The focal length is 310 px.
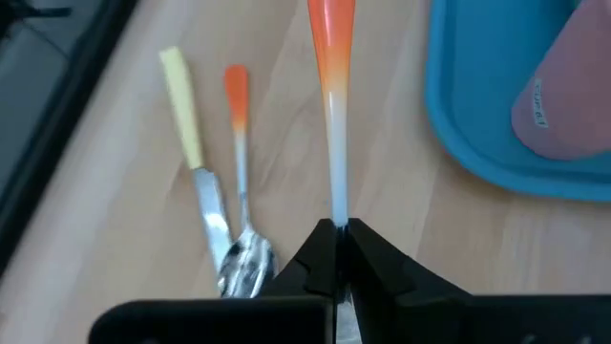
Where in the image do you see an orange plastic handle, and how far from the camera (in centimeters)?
(333,57), 11.0 centimeters

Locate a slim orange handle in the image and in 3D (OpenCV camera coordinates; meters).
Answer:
(242, 172), at (-0.049, -0.003, 0.231)

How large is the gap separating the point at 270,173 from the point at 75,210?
166 millimetres

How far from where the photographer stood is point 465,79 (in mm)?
218

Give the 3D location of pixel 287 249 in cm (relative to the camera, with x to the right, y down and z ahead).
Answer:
(-1.4, 5.0, 21.2)

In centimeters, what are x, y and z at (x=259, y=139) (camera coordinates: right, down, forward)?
(-3.8, -2.8, 23.7)

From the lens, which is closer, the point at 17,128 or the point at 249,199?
the point at 249,199

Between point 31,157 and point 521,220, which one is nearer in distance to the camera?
point 521,220

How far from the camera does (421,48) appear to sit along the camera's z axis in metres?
0.232

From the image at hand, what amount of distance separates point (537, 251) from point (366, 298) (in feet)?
0.540

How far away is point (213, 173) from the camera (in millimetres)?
233

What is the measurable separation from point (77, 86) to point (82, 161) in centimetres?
6.7

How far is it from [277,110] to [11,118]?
236 mm

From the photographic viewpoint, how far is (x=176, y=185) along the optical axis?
0.239 metres

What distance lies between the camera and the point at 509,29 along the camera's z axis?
221 mm

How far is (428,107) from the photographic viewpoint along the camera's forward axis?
200 millimetres

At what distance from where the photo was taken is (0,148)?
10.27 inches

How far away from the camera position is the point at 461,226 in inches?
7.70

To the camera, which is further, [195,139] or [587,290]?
[195,139]

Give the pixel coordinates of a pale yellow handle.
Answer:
(183,110)
